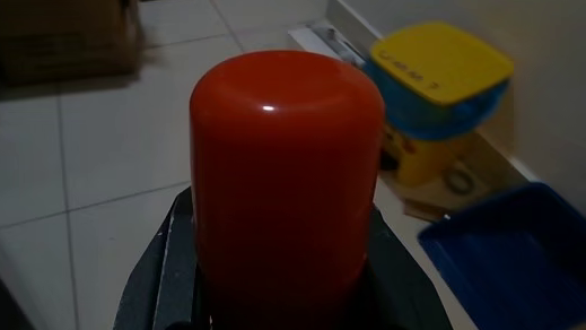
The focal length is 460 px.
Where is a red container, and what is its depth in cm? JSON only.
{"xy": [286, 123], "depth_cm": 5.9}
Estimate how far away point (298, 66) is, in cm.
6.8
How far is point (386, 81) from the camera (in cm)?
90.6
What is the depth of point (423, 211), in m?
0.95
